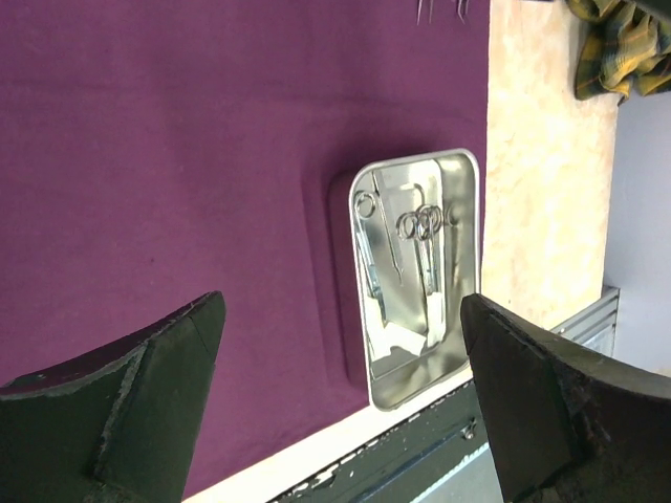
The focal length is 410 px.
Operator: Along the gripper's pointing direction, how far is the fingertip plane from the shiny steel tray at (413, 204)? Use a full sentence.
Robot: Ignoring sideways offset, the shiny steel tray at (413, 204) is ahead of the fingertips along the gripper's axis by 230 mm.
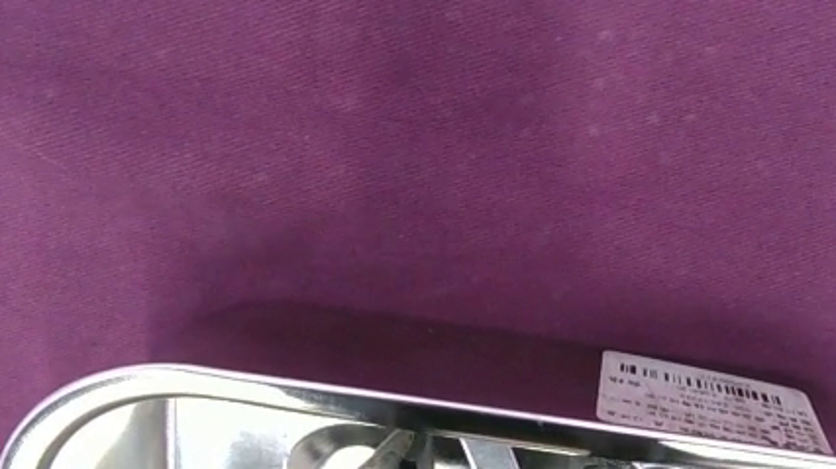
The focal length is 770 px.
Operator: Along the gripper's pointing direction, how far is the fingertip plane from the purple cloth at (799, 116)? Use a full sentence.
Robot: Ignoring sideways offset, the purple cloth at (799, 116) is ahead of the fingertips along the gripper's axis by 34 mm.
